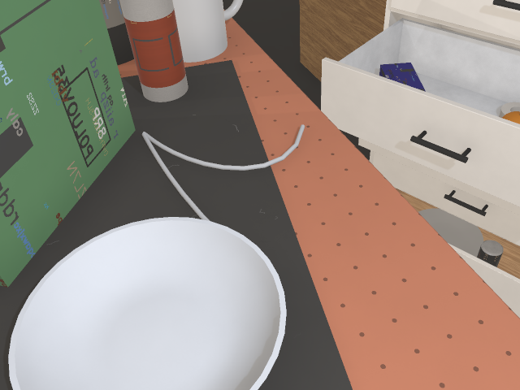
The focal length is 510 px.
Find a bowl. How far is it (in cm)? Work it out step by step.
Pixel: (153, 313)
Edge pixels: (25, 303), (284, 303)
Apparent size = 284 − 25 = 259 px
Actual size ≈ 13.9 cm
Depth = focal length × actual size / apparent size = 510 × 13.9 / 259 = 27.4 cm
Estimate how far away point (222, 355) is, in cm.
27.0
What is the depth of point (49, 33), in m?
0.317
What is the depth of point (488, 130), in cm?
84.6
